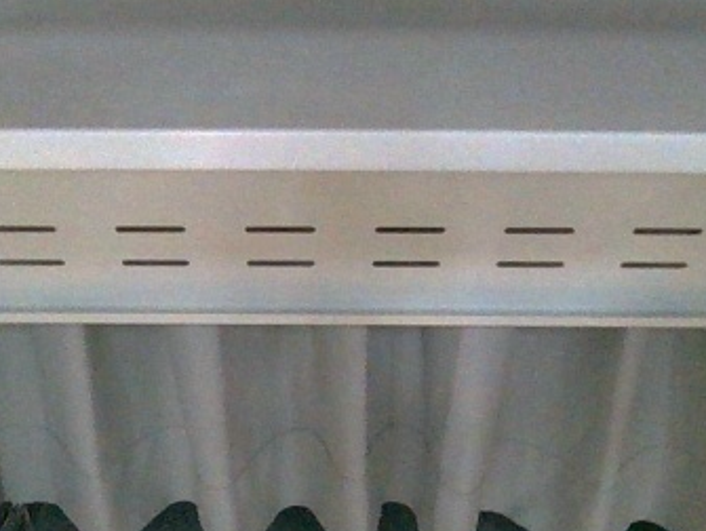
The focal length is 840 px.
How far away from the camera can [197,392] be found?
690mm

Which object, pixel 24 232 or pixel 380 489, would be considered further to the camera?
pixel 380 489

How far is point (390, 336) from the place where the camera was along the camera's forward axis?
0.719m

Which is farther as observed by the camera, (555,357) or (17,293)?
(555,357)

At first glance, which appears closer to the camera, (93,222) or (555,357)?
(93,222)

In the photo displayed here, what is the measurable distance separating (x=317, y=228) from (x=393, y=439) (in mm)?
265

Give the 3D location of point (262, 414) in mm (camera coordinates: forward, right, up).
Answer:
(738, -81, -132)

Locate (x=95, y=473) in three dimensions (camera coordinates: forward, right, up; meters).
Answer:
(0.719, -0.228, -0.184)

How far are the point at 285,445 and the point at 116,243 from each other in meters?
0.269

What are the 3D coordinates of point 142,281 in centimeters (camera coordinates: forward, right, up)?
(59.6, -15.2, -1.2)

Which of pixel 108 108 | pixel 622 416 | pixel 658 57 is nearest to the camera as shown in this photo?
pixel 108 108

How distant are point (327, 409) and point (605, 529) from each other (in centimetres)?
28.5

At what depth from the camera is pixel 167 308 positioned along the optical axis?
0.604 m

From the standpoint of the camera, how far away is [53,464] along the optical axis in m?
0.743

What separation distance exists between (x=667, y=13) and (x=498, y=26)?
0.391ft

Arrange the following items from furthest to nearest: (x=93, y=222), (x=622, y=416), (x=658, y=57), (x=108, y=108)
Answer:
(x=622, y=416) → (x=93, y=222) → (x=658, y=57) → (x=108, y=108)

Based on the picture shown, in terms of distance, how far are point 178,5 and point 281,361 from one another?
31.2 cm

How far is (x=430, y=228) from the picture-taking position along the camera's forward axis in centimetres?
57.7

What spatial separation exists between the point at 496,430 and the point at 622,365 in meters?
0.132

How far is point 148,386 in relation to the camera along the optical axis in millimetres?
740

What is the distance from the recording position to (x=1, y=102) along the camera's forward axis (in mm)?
394

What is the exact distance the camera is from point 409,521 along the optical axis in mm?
831

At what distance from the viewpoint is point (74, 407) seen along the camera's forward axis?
69.6cm
